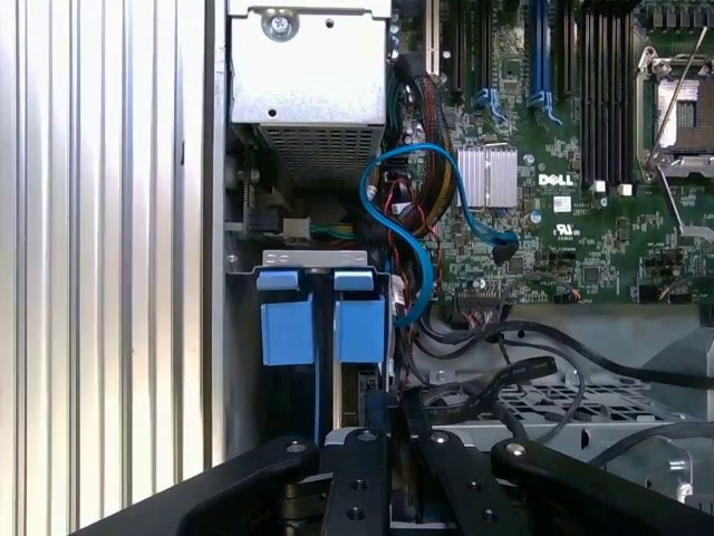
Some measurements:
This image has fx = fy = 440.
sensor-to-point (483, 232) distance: 32.5 cm
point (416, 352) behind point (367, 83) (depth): 15.8 cm
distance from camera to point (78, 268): 32.6 cm
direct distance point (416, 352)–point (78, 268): 26.0 cm
